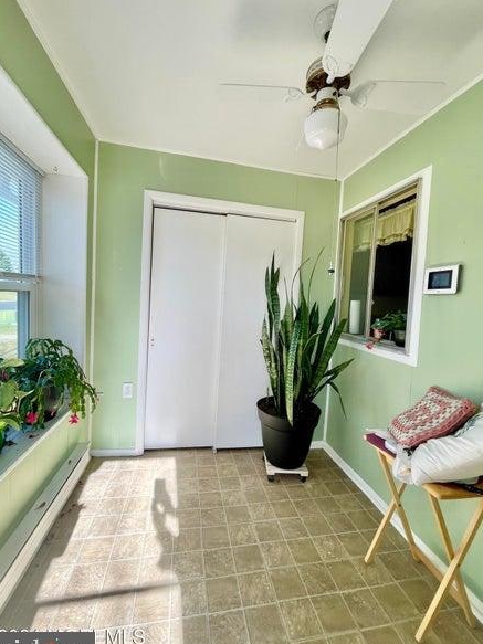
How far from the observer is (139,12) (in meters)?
1.13

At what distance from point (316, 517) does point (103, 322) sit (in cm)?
206

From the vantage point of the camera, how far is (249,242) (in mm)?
2441

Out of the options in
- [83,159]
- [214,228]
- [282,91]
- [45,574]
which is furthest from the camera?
[214,228]

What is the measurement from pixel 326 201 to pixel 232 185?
2.86 feet

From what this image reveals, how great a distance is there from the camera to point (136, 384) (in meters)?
2.34

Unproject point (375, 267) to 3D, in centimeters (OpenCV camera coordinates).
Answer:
(102, -42, 212)

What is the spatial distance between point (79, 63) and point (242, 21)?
89cm

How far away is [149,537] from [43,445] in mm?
794

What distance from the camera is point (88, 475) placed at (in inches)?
82.6

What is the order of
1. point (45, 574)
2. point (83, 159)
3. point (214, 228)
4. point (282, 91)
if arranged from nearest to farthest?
point (282, 91) < point (45, 574) < point (83, 159) < point (214, 228)

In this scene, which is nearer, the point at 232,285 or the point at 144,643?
the point at 144,643

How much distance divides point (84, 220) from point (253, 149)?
1.35m

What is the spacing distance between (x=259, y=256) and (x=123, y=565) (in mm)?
2197

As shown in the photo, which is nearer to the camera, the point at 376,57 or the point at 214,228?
the point at 376,57

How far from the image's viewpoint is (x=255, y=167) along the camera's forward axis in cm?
238

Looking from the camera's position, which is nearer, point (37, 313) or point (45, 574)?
point (45, 574)

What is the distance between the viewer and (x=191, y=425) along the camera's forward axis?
2524 mm

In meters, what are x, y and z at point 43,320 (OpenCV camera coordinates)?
(-1.38, -0.01, 1.98)

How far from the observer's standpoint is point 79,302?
78.8 inches

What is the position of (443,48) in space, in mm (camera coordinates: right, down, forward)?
(882, -1196, 1183)

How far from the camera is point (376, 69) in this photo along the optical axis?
51.3 inches

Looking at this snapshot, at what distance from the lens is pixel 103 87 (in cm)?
158
